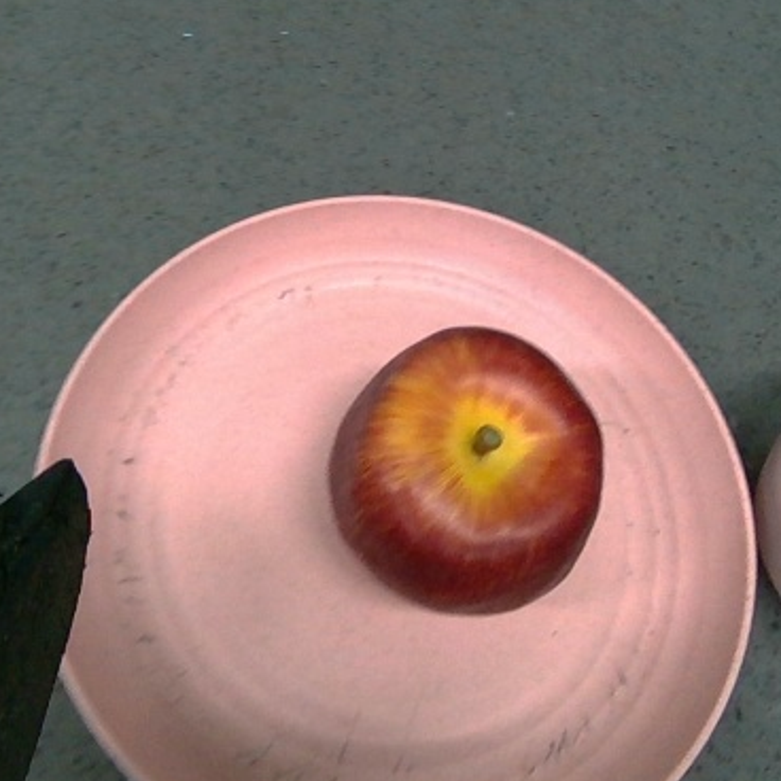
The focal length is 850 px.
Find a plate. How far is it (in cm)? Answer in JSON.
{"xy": [262, 686], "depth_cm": 25.2}
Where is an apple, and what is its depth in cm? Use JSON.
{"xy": [470, 450], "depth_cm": 22.2}
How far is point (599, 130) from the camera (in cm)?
39.9
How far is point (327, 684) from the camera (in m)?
0.254
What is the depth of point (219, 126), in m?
0.377
